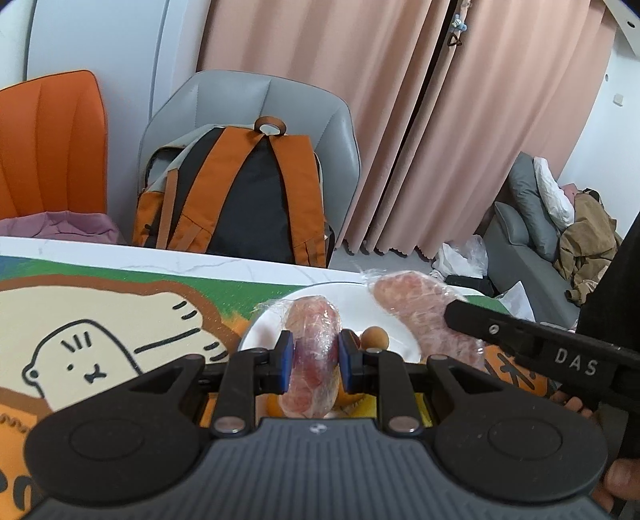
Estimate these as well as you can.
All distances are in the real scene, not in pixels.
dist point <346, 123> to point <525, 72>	1449 mm.
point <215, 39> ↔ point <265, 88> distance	649 mm.
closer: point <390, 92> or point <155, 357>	Point <155, 357>.
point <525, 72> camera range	1085 mm.
